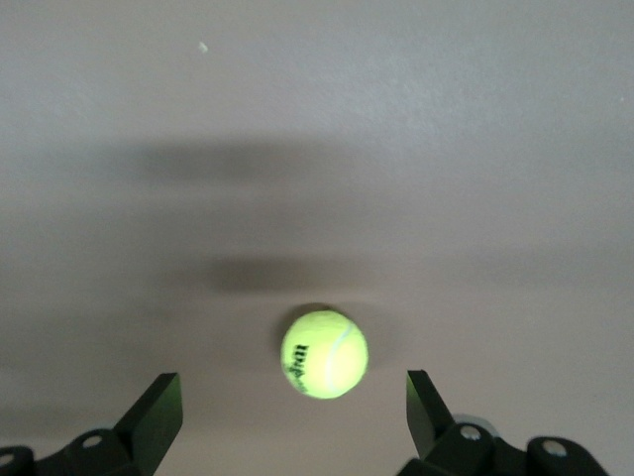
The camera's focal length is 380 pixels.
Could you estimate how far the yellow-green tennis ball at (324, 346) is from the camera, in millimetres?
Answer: 284
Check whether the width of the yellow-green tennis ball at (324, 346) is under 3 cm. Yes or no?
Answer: No.
